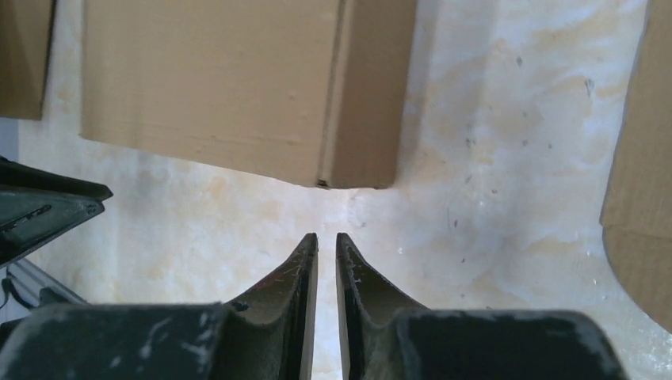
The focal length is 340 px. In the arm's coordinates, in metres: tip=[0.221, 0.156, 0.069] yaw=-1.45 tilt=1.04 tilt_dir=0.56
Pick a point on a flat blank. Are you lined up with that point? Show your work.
Flat blank: at (642, 159)
Spot straight below the gripper: (386, 230)
Gap right in the picture ≈ 0.110 m
Gap up in the picture ≈ 0.034 m
Picture right, in the arm's axes = (cos(yaw), sin(yaw)) = (cos(-1.45), sin(-1.45)) = (0.121, -0.993)
Picture up, in the arm's axes = (-sin(yaw), cos(yaw)) = (0.993, 0.121)
Move = gap right × picture right + gap up × picture up = 0.110 × (0.121, -0.993) + 0.034 × (0.993, 0.121) = (0.047, -0.105) m
Target = tip + move = (0.221, 0.156) + (0.047, -0.105) = (0.268, 0.051) m
Distance to move = √(0.047² + (-0.105)²) = 0.115 m
Lined up (within 0.02 m)? 0.115 ≥ 0.02, so no
